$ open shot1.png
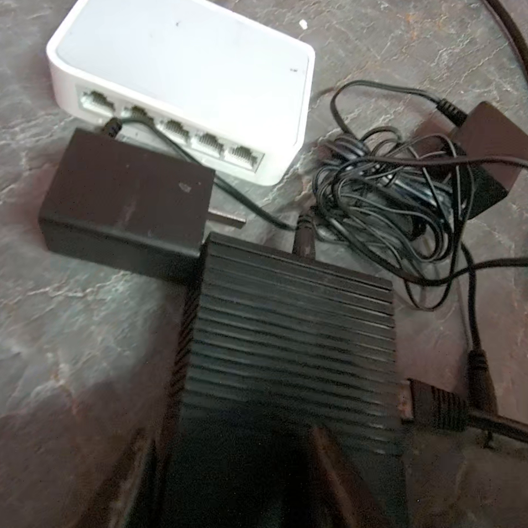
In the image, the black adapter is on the left.
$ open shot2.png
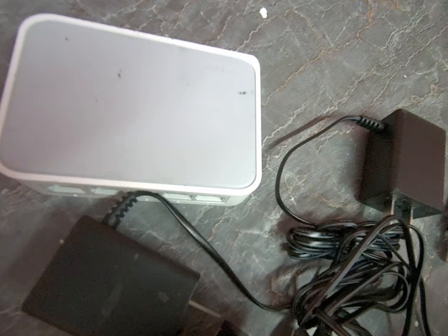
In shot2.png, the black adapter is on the right.
